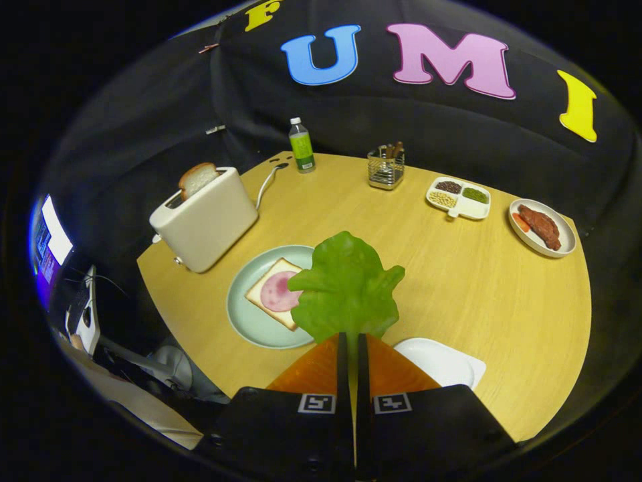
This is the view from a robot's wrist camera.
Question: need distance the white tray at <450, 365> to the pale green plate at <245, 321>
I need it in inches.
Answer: 12.2

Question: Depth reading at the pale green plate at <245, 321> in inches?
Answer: 12.5

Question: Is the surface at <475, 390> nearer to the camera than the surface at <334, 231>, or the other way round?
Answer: surface at <475, 390>

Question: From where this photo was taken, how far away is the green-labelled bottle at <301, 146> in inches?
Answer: 24.5

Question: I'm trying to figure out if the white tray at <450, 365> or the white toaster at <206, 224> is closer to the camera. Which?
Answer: white tray

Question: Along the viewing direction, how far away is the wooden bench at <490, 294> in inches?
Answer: 10.3

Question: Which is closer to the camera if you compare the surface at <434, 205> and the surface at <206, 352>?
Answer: surface at <206, 352>

